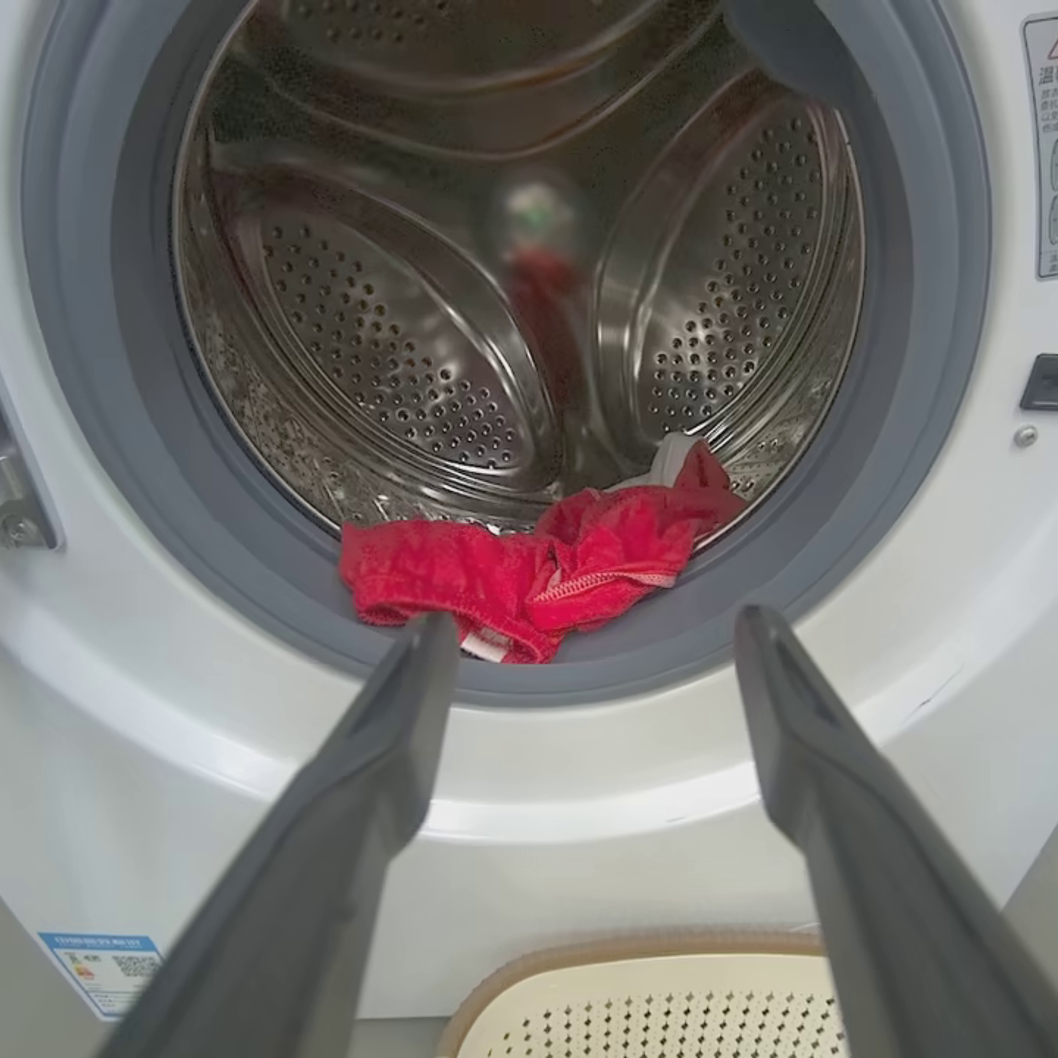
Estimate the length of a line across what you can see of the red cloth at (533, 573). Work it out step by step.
Real size ≈ 18.3 cm
Endpoints: (358, 613), (709, 533)
Size in pixels = √((709 − 358)² + (613 − 533)²) = 360 px
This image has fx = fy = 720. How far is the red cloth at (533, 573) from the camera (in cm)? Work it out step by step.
Depth = focal length × real size ÷ size in pixels = 720 × 18.3 ÷ 360 = 36.6 cm
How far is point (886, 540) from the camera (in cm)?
30.6
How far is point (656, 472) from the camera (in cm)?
56.2
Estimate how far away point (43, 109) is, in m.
0.202
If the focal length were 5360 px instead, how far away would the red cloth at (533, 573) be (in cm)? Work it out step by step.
Depth = focal length × real size ÷ size in pixels = 5360 × 18.3 ÷ 360 = 272.5 cm
